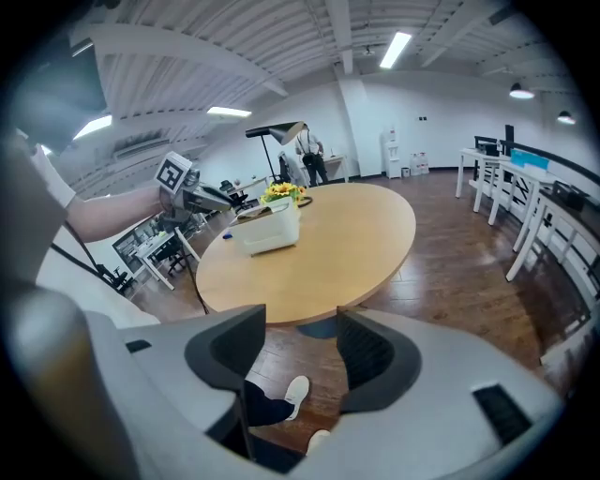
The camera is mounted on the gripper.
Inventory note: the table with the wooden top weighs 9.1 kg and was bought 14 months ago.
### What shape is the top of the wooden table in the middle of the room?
Round or oval

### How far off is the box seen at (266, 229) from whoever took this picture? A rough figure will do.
38 centimeters.

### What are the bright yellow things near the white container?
They are yellow flowers that look like sunflowers.

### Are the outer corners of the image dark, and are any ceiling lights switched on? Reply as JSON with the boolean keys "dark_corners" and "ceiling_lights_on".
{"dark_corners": true, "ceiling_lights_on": true}

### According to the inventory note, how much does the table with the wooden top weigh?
The table with the wooden top weighs 9.1 kg.

